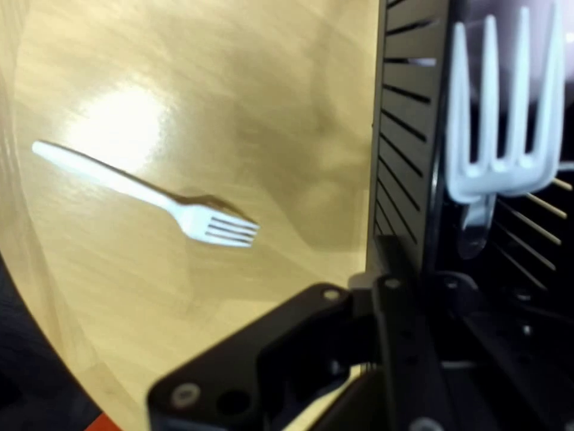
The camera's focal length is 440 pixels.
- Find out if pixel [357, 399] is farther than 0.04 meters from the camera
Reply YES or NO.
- YES
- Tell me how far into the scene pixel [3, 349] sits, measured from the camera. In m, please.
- approx. 1.060 meters
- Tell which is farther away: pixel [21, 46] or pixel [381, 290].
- pixel [21, 46]
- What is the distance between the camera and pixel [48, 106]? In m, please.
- approx. 0.295 meters
